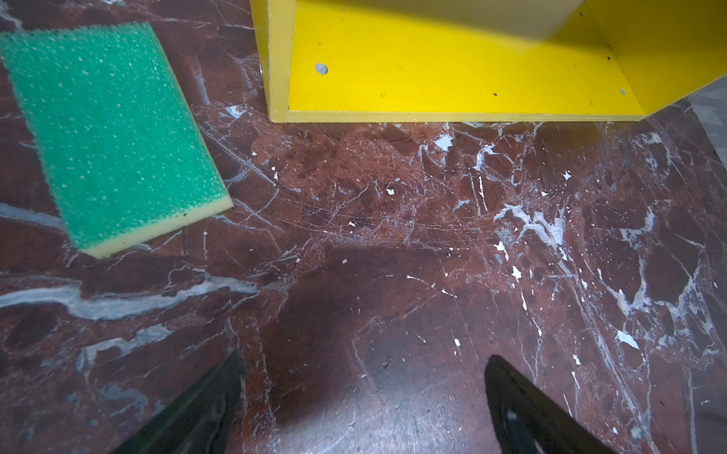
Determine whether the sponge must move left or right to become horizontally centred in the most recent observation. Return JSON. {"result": "right"}
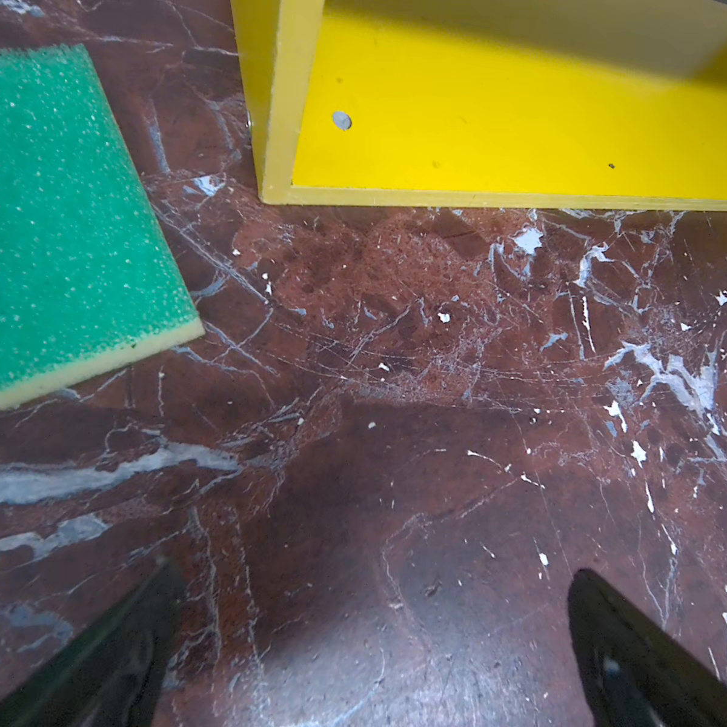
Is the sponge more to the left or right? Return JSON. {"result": "left"}
